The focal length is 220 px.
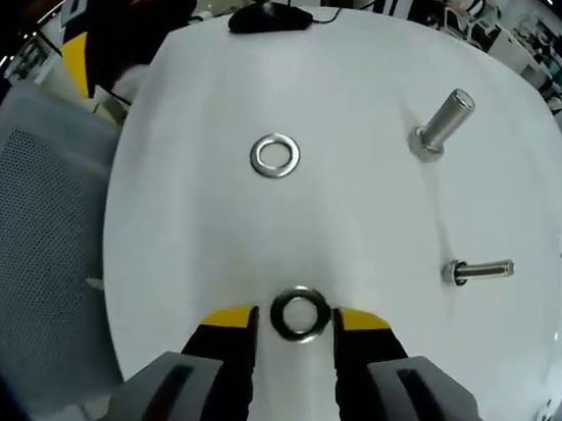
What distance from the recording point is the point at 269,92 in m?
0.173

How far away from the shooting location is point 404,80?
0.177 meters

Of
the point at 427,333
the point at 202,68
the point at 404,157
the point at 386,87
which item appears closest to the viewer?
the point at 427,333

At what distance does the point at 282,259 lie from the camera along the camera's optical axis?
0.132 metres

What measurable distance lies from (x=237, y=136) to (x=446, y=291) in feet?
0.654

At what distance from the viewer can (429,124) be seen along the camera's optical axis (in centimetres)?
12.6

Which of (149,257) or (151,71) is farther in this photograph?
(151,71)

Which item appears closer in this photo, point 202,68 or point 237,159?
point 237,159

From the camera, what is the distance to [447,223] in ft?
0.430

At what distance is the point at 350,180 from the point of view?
145 millimetres

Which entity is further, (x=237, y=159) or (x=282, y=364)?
(x=237, y=159)

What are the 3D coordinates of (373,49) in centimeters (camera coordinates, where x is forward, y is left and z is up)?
(19.6, -11.4, 20.3)

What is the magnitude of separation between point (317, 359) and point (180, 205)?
0.465 feet

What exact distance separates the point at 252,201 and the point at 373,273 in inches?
3.66

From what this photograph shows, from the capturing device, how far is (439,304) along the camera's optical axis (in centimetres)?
11.4

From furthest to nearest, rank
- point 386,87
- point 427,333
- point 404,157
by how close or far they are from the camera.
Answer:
point 386,87 → point 404,157 → point 427,333

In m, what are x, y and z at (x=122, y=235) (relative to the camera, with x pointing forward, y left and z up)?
(0.142, 0.130, -0.020)

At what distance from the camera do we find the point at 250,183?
14.8 centimetres

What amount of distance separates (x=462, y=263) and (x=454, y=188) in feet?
0.217

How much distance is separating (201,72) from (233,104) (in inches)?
3.01

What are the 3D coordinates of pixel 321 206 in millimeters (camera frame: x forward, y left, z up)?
(140, -27, 3)

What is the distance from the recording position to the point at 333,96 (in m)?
0.169

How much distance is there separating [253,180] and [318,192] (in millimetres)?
45
